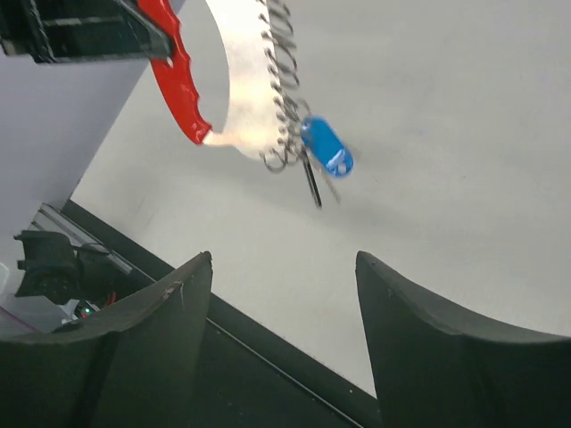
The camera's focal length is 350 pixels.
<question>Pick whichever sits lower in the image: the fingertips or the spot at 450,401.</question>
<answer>The spot at 450,401</answer>
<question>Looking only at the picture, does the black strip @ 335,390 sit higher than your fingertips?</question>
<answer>No</answer>
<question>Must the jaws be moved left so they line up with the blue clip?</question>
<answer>No</answer>
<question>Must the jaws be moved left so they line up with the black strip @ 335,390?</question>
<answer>No</answer>
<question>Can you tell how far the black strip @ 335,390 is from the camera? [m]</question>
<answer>0.376 m</answer>
